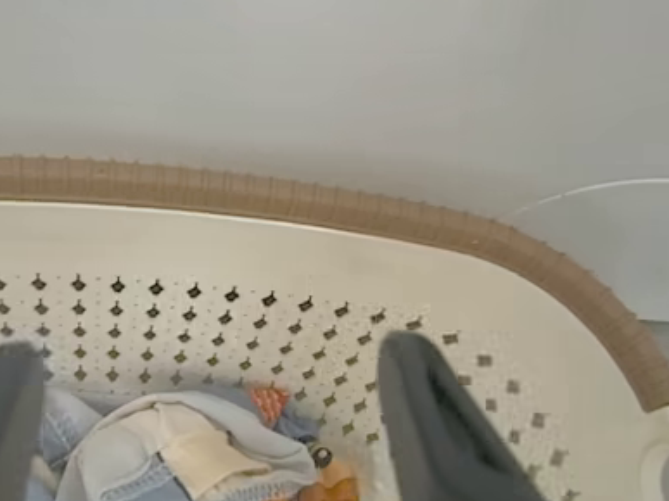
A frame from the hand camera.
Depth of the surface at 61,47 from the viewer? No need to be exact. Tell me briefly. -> I'd say 21 centimeters.
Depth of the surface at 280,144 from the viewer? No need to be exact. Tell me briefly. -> I'd say 26 centimeters.
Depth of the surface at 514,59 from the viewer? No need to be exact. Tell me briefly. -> I'd say 23 centimeters.
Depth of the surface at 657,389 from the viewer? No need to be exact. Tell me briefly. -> I'd say 24 centimeters.
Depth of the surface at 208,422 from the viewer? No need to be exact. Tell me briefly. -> I'd say 29 centimeters.
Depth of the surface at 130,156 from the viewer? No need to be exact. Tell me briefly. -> I'd say 26 centimeters.
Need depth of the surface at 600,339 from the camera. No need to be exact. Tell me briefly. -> 25 centimeters from the camera.
